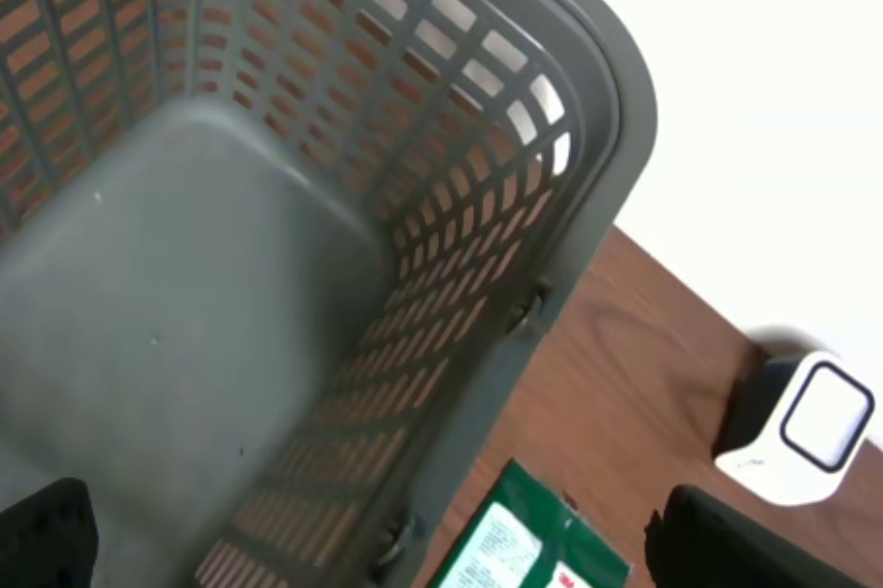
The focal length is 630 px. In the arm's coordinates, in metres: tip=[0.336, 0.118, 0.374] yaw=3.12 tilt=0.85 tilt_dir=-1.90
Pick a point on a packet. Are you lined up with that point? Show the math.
Packet: pixel (524, 587)
Where the gripper would land if lowered vertically: (196, 518)
Gap right in the image ≈ 0.248 m
Gap up in the image ≈ -0.048 m
Image right, in the arm's axes = (cos(yaw), sin(yaw)) = (cos(3.12), sin(3.12)) = (-1.000, 0.022)
Image up, in the arm's axes = (-sin(yaw), cos(yaw)) = (-0.022, -1.000)
Move = gap right × image right + gap up × image up = 0.248 × (-1.000, 0.022) + (-0.048) × (-0.022, -1.000) = (-0.247, 0.053) m
New position = tip + move = (0.336, 0.118) + (-0.247, 0.053) = (0.089, 0.171) m
Length of the move = √((-0.247)² + 0.053²) = 0.253 m
Lined up (within 0.02 m)? 0.253 ≥ 0.02, so no
